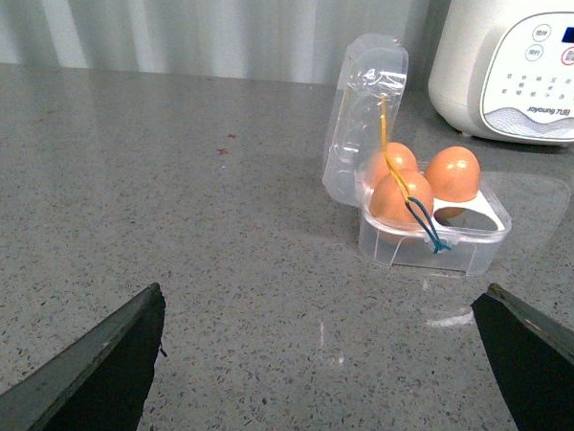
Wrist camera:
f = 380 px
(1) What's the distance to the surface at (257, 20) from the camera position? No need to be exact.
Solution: 0.68 metres
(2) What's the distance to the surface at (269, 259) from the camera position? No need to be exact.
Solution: 0.27 metres
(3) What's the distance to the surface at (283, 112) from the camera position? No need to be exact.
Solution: 0.56 metres
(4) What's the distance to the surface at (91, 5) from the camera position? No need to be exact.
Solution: 0.67 metres
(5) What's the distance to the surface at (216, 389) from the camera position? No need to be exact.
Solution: 0.18 metres
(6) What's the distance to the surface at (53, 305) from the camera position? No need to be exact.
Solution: 0.22 metres
